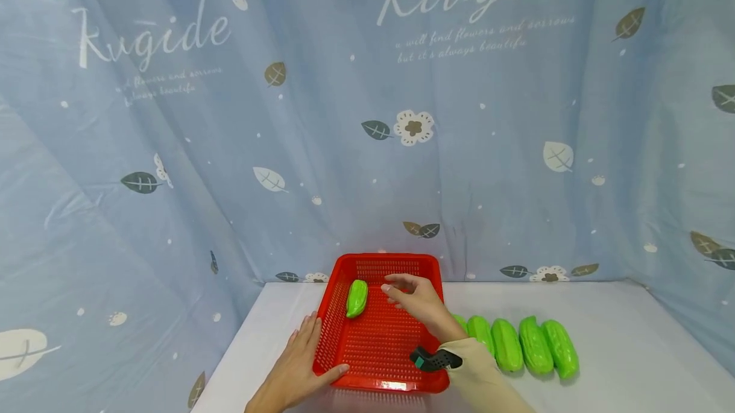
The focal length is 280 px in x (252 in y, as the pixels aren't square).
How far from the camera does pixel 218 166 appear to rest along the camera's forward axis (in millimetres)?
631

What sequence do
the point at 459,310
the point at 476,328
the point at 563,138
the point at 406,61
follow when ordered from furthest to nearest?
the point at 459,310
the point at 476,328
the point at 563,138
the point at 406,61

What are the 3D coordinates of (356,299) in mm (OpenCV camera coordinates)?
(-26, 252, 690)

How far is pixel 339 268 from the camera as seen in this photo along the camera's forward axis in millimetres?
712

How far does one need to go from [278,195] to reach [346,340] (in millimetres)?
401

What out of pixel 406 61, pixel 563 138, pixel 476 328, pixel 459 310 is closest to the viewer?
pixel 406 61

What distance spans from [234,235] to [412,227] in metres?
0.47

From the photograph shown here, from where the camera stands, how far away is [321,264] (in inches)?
30.99

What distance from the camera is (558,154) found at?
54.6cm

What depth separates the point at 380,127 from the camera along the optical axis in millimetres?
568

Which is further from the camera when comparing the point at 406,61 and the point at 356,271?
the point at 356,271

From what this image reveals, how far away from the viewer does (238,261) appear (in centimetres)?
77.8

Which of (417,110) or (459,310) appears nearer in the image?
(417,110)

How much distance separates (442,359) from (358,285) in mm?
351

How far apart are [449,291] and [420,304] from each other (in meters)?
0.34

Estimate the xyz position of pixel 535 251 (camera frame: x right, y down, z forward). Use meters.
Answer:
(0.414, 0.123, 0.688)

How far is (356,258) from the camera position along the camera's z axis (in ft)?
2.46

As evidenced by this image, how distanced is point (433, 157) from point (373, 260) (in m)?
0.34

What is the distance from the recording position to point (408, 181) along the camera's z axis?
2.041 ft

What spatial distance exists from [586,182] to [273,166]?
0.67 metres

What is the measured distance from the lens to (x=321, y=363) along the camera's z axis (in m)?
0.55

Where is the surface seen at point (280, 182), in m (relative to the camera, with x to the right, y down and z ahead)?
(-0.201, -0.062, 0.642)

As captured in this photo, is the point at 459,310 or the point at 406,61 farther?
the point at 459,310
